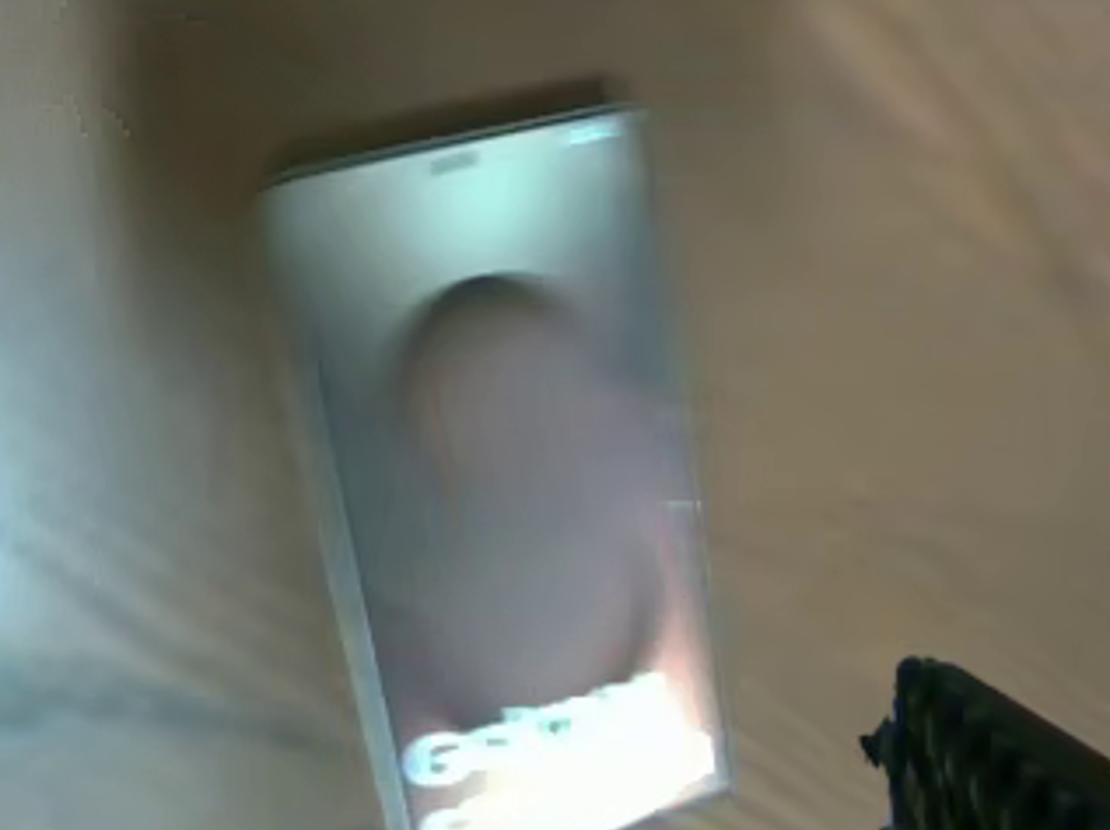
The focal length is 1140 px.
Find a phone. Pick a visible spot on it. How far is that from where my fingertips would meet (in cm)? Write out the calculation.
Where the fingertips would meet: pixel (428, 724), depth: about 9.5 cm
Phone: pixel (467, 236), depth: about 22.9 cm
Forward = object depth - fingertip depth = 22.9 - 9.5 = 13.4 cm
Right of the fingertips: about 0.7 cm
Down from the fingertips: about -5.1 cm
Distance = sqrt(forward^2 + right^2 + down^2) = sqrt(13.4^2 + 0.7^2 + (-5.1)^2) = 14.4 cm
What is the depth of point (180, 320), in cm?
22.5
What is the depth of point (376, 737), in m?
0.25
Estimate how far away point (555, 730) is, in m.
0.25
